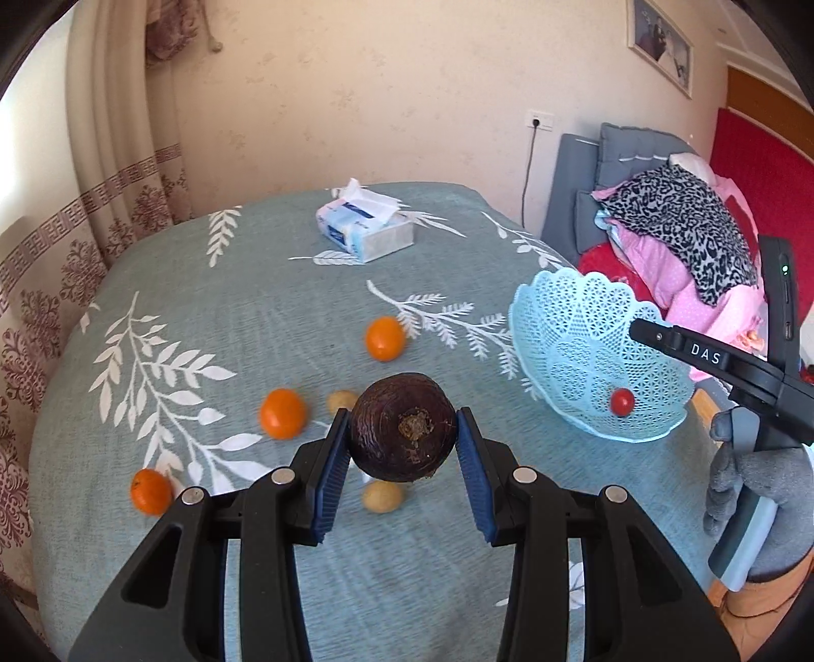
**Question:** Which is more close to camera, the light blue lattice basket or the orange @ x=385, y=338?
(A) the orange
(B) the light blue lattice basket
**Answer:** (A)

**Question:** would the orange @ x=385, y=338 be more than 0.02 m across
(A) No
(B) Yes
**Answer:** (B)

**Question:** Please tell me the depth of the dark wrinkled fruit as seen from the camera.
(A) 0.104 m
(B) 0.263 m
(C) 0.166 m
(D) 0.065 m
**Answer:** (A)

